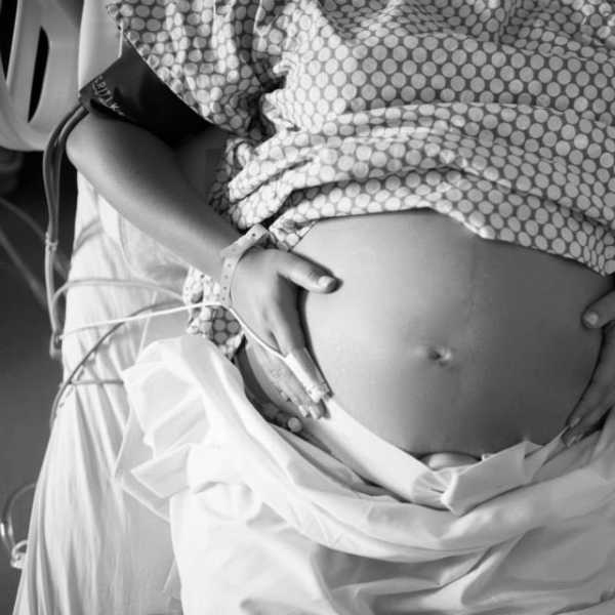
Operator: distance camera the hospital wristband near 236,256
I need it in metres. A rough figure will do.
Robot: 1.03 m
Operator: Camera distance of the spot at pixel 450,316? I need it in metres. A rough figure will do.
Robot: 0.98 m
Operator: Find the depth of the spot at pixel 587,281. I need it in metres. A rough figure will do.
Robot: 1.03 m
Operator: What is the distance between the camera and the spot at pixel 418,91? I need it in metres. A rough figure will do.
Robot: 1.00 m
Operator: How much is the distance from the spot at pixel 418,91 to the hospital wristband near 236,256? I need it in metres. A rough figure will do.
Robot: 0.20 m
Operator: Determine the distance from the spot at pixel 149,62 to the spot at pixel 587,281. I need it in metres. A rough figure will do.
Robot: 0.40 m
